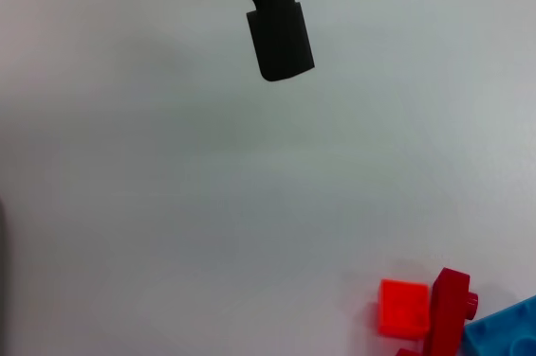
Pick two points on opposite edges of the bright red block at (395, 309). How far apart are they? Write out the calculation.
Real size: about 1.7 cm
Opposite edges: (378, 309), (429, 309)
Size in the image = 429 - 378 = 51 px
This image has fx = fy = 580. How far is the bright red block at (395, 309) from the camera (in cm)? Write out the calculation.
Distance from the camera = focal length * real size / size in the image = 580 * 1.7 / 51 = 19.3 cm
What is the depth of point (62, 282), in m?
0.211
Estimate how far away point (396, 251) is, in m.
0.215
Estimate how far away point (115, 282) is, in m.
0.210
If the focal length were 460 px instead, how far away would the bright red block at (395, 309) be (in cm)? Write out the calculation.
Distance from the camera = focal length * real size / size in the image = 460 * 1.7 / 51 = 15.3 cm
